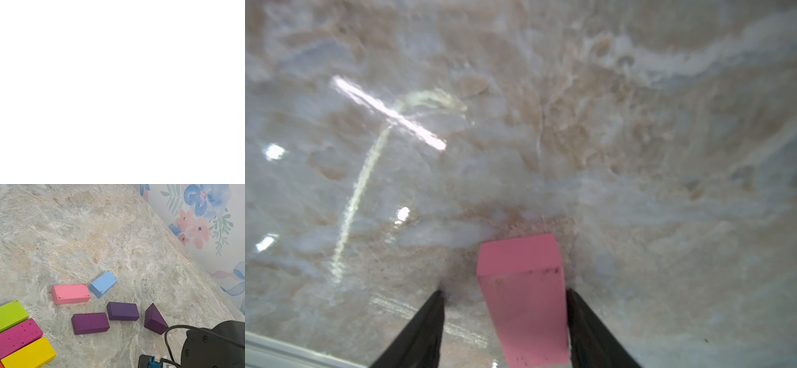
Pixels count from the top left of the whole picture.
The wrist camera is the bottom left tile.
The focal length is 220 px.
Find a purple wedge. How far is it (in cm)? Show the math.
Pixel: (154, 319)
Edges: (145, 310), (161, 334)
Size in pixels = sqrt((161 - 145)^2 + (334 - 310)^2) = 29 px
Actual size: about 5.5 cm
Distance from the camera = focal length * actual size / size in pixels = 220 * 5.5 / 29 = 41.7 cm
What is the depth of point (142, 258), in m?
0.570
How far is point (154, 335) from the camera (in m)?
0.439
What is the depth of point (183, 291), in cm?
58.4
